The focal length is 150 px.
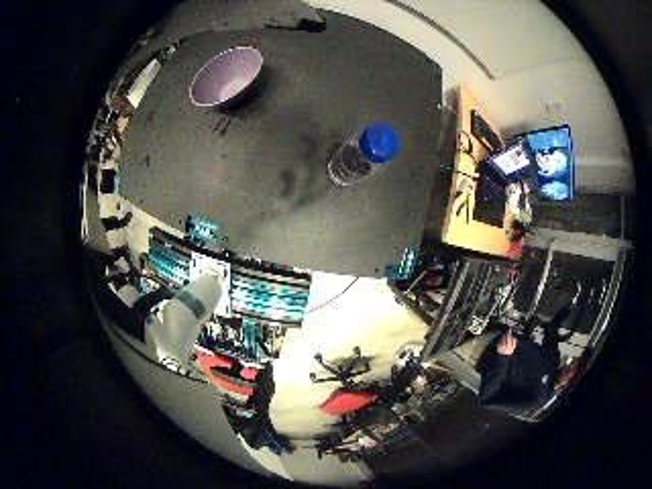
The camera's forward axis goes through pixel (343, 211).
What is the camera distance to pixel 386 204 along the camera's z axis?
0.38 meters

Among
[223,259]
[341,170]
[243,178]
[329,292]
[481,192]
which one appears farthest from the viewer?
[329,292]

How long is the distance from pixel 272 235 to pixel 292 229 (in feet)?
0.15

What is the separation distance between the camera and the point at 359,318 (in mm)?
1207

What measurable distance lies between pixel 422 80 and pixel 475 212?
534mm

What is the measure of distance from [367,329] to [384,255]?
4.381 ft

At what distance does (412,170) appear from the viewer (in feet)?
1.31

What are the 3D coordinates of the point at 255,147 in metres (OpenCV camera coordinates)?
(-0.218, -0.132, 0.284)

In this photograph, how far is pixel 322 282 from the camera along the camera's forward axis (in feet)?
3.59

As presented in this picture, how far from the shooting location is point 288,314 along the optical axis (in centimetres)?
38.4

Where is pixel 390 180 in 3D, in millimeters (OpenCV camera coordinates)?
(84, -72, 380)

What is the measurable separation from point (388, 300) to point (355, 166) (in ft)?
4.77

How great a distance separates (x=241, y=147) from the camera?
27.4 centimetres

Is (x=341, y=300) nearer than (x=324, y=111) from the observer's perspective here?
No

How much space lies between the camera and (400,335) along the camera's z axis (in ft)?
4.53

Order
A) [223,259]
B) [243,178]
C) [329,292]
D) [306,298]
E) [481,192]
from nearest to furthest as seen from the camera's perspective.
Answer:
[243,178] < [223,259] < [306,298] < [481,192] < [329,292]

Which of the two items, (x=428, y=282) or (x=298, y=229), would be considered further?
(x=428, y=282)

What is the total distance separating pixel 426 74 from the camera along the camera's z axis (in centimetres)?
43.4

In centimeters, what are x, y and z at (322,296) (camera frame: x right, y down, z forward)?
(-26.0, 67.6, 108.8)

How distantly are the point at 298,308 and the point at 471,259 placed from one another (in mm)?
559

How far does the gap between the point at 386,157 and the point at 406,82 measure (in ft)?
1.50

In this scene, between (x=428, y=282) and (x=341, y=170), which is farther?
(x=428, y=282)

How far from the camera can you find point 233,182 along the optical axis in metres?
0.27
